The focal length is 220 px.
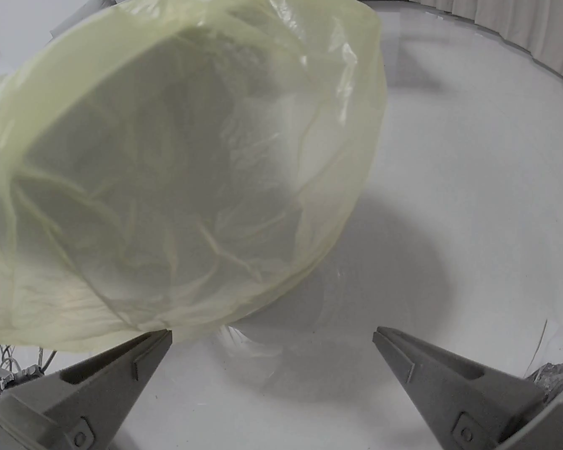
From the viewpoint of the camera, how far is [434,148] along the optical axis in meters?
0.306

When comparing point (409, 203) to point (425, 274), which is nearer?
point (425, 274)

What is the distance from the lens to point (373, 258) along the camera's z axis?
0.790 ft

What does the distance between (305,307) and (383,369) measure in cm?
10.3

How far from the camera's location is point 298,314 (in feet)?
0.739

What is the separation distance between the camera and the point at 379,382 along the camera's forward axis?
173 mm

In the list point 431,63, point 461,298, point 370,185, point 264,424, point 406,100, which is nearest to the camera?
point 264,424

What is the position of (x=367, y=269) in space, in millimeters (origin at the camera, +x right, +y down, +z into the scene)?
(98, 50, 236)

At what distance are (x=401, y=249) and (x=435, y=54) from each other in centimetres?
73.1

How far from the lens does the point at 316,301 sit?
0.229 m

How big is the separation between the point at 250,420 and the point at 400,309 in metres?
0.194

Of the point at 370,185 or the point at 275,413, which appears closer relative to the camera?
the point at 275,413

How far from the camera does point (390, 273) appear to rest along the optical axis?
228 millimetres

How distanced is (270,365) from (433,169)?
1.127 feet

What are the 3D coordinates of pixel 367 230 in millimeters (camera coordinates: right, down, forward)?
(107, 7, 261)

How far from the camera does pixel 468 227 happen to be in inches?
9.06

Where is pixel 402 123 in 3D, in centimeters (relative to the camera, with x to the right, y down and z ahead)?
(22.4, -18.4, 34.9)

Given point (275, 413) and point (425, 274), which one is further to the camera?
point (425, 274)

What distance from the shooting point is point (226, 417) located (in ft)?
0.582

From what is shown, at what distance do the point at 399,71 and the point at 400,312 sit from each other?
0.587 meters

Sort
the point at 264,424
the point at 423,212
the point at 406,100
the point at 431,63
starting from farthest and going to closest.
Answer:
the point at 431,63, the point at 406,100, the point at 423,212, the point at 264,424

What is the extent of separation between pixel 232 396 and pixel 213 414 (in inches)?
1.27

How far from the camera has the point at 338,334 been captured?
0.207 metres
